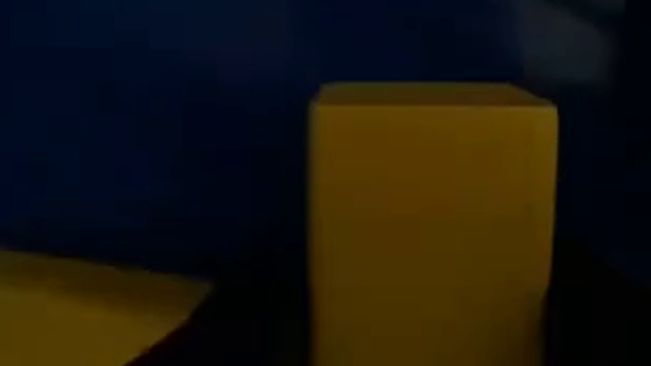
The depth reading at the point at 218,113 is 0.11 meters.
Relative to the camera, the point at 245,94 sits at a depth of 0.11 meters.
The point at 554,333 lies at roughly 0.08 meters from the camera.
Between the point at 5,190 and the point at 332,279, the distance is 0.07 meters.
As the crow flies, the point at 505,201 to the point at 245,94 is 0.05 meters.
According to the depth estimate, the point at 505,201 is 0.08 meters from the camera.
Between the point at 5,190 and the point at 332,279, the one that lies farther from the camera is the point at 5,190.
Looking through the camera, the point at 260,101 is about 0.11 meters away.
